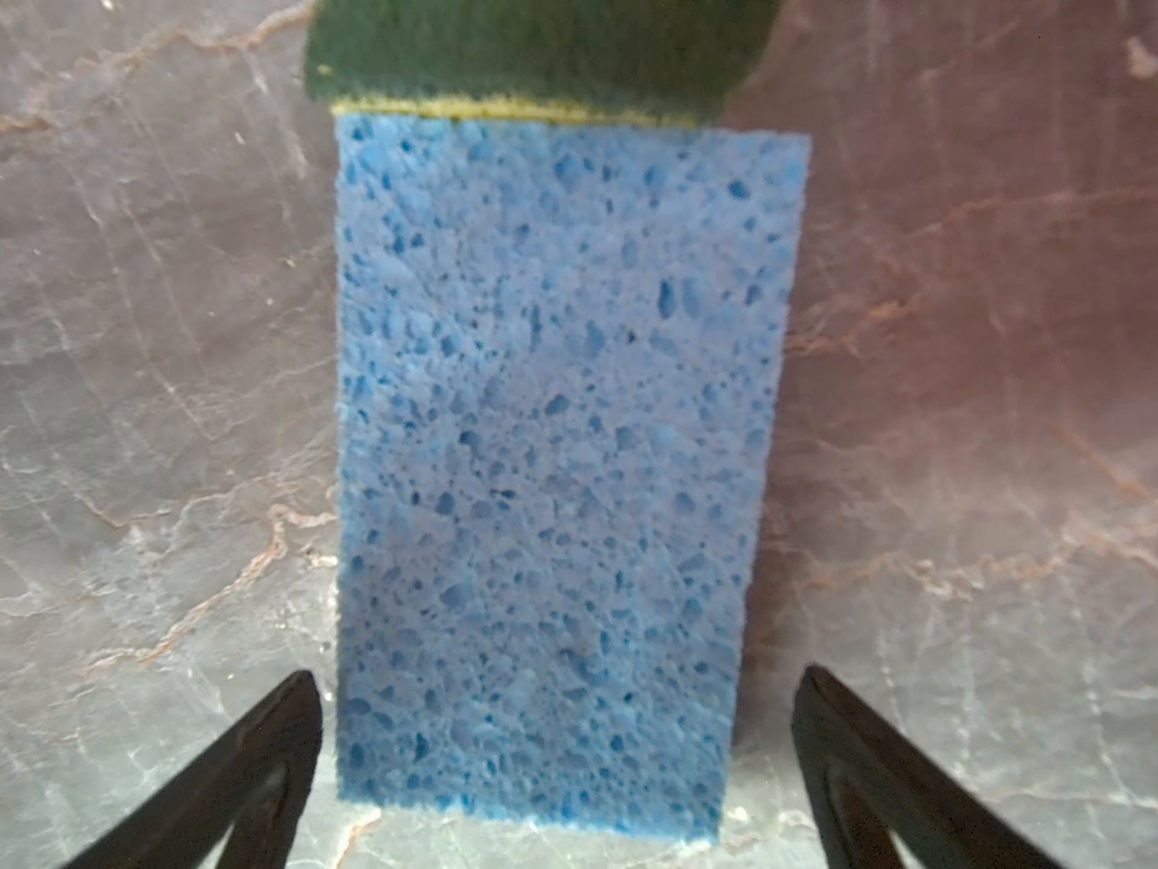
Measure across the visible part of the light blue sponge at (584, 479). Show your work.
Real size ≈ 7.4 cm
Edge pixels: (339, 468), (762, 487)
Apparent size = √((762 - 339)² + (487 - 468)²) = 423 px
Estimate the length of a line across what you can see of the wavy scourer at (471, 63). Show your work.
Real size ≈ 6.7 cm
Edge pixels: (304, 63), (757, 63)
Apparent size = 757 - 304 = 453 px
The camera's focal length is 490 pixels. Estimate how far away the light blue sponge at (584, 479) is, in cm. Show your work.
Depth = focal length · real size / apparent size = 490 · 7.4 / 423 = 8.6 cm
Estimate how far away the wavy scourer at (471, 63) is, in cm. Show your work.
Depth = focal length · real size / apparent size = 490 · 6.7 / 453 = 7.2 cm
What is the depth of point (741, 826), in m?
0.111
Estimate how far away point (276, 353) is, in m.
0.102
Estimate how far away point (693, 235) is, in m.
0.079
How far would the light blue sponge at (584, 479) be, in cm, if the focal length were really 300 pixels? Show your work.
Depth = focal length · real size / apparent size = 300 · 7.4 / 423 = 5.2 cm
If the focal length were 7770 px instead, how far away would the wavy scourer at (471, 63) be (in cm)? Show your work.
Depth = focal length · real size / apparent size = 7770 · 6.7 / 453 = 114.9 cm
